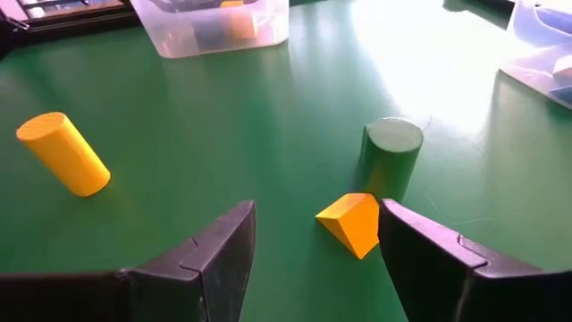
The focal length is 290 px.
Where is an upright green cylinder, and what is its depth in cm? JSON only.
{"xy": [391, 154], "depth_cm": 15.7}
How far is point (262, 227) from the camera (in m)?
0.198
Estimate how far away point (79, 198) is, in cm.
22.6
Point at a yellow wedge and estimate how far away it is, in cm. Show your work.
Location: (351, 223)
Opposite edges: (337, 239), (376, 200)
Size in pixels = √((376 - 337)² + (239 - 200)²) = 55 px
Actual size ≈ 3.5 cm
Distance = focal length · actual size / size in pixels = 290 · 3.5 / 55 = 18.5 cm
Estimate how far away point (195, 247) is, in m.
0.069
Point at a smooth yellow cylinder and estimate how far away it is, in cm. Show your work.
Location: (62, 153)
Opposite edges: (50, 169), (82, 136)
Size in pixels = √((82 - 50)² + (169 - 136)²) = 46 px
Actual size ≈ 3.1 cm
Distance = focal length · actual size / size in pixels = 290 · 3.1 / 46 = 19.5 cm
